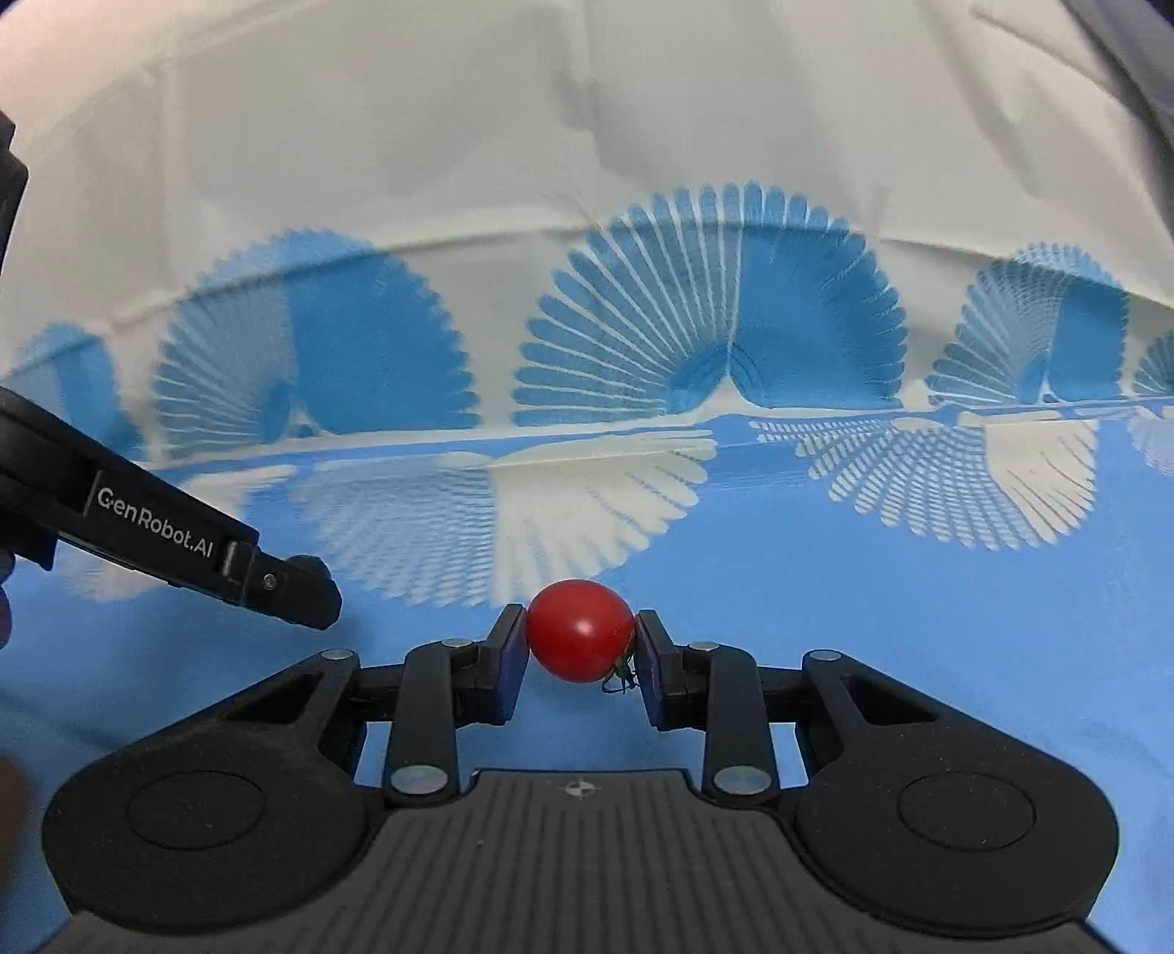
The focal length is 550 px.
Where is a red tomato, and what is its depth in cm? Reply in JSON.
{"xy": [580, 627], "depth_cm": 13.0}
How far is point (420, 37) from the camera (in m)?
0.249
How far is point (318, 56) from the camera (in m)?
0.249
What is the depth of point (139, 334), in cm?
31.9
